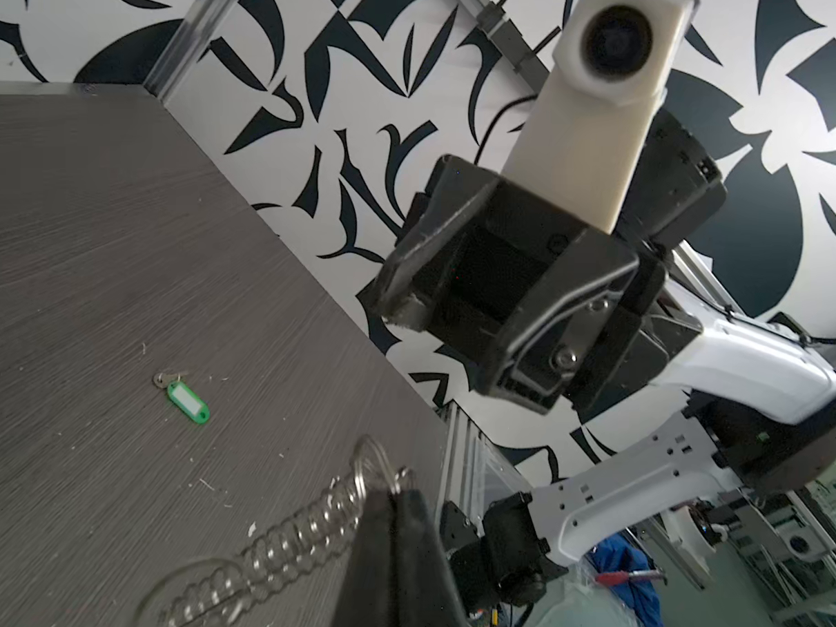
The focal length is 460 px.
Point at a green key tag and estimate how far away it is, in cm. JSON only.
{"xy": [183, 398], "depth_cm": 45.4}
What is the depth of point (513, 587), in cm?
48.7
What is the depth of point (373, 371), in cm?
74.6
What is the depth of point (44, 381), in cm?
37.4
